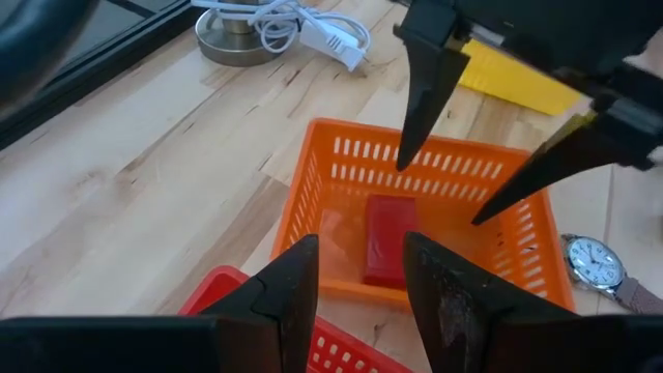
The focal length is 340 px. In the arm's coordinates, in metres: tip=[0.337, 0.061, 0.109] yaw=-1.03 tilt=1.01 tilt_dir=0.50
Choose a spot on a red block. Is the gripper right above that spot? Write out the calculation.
Red block: at (390, 210)
Spot straight below the gripper: (341, 341)
Error right in the image: about 0.035 m
Error up in the image: about 0.081 m
Image right, in the arm's axes = (cos(yaw), sin(yaw)) = (cos(-1.03), sin(-1.03)) = (0.515, -0.857)
Image up, in the arm's axes = (-sin(yaw), cos(yaw)) = (0.857, 0.515)
Move = error right * image right + error up * image up = 0.035 * (0.515, -0.857) + 0.081 * (0.857, 0.515) = (0.087, 0.012) m
New position = tip + move = (0.337, 0.061) + (0.087, 0.012) = (0.424, 0.073) m
Length of the move = sqrt(0.087^2 + 0.012^2) = 0.088 m
Lined up (within 0.02 m)? 0.088 >= 0.02, so no
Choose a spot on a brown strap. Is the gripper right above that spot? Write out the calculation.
Brown strap: at (636, 298)
Spot straight below the gripper: (341, 341)
Error right in the image: about 0.200 m
Error up in the image: about 0.026 m
Image right, in the arm's axes = (cos(yaw), sin(yaw)) = (cos(-1.03), sin(-1.03)) = (0.515, -0.857)
Image up, in the arm's axes = (-sin(yaw), cos(yaw)) = (0.857, 0.515)
Move = error right * image right + error up * image up = 0.200 * (0.515, -0.857) + 0.026 * (0.857, 0.515) = (0.125, -0.158) m
New position = tip + move = (0.337, 0.061) + (0.125, -0.158) = (0.462, -0.097) m
Length of the move = sqrt(0.125^2 + (-0.158)^2) = 0.201 m
Lined up (within 0.02 m)? 0.201 >= 0.02, so no
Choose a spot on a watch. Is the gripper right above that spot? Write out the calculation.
Watch: at (597, 270)
Spot straight below the gripper: (341, 341)
Error right in the image: about 0.178 m
Error up in the image: about 0.045 m
Image right, in the arm's axes = (cos(yaw), sin(yaw)) = (cos(-1.03), sin(-1.03)) = (0.515, -0.857)
Image up, in the arm's axes = (-sin(yaw), cos(yaw)) = (0.857, 0.515)
Move = error right * image right + error up * image up = 0.178 * (0.515, -0.857) + 0.045 * (0.857, 0.515) = (0.130, -0.129) m
New position = tip + move = (0.337, 0.061) + (0.130, -0.129) = (0.467, -0.068) m
Length of the move = sqrt(0.130^2 + (-0.129)^2) = 0.183 m
Lined up (within 0.02 m)? 0.183 >= 0.02, so no
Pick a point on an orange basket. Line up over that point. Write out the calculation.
Orange basket: at (459, 170)
Spot straight below the gripper: (341, 341)
Error right in the image: about 0.084 m
Error up in the image: about 0.105 m
Image right, in the arm's axes = (cos(yaw), sin(yaw)) = (cos(-1.03), sin(-1.03)) = (0.515, -0.857)
Image up, in the arm's axes = (-sin(yaw), cos(yaw)) = (0.857, 0.515)
Move = error right * image right + error up * image up = 0.084 * (0.515, -0.857) + 0.105 * (0.857, 0.515) = (0.133, -0.018) m
New position = tip + move = (0.337, 0.061) + (0.133, -0.018) = (0.470, 0.043) m
Length of the move = sqrt(0.133^2 + (-0.018)^2) = 0.134 m
Lined up to begin with (within 0.02 m)? 0.134 >= 0.02, so no
